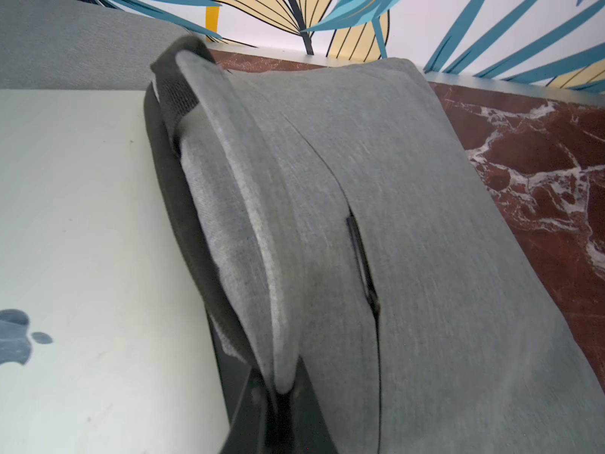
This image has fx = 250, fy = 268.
Query: what's the real distance the spot at (321, 157) to the spot at (475, 52)
Tell me briefly.
Result: Looks like 34.7 centimetres.
Query: Can you tell how far the spot at (159, 375) is from the camera? Tell me briefly.
Result: Close to 12.9 centimetres.
Query: The spot at (475, 52) is how far from the camera? Answer in a sentence.
Result: The depth is 35.6 centimetres.
Query: Please tell me the depth of the spot at (486, 182) as seen from the camera. Tell me briefly.
Result: Depth: 31.6 centimetres.
Query: Which object lies further away from the lens, the spot at (296, 15) or the spot at (160, 326)? Tell me briefly.
Result: the spot at (296, 15)
Query: What depth would a depth sensor at the camera report for the spot at (321, 157)? Tell me briefly.
Result: Maybe 14.6 centimetres.
Query: the depth at the spot at (421, 302)? Tell me briefly.
Result: Somewhere near 13.8 centimetres.
Query: Distance, the spot at (160, 326) to the spot at (421, 302)? Answer in a sentence.
Result: It's about 14.1 centimetres.
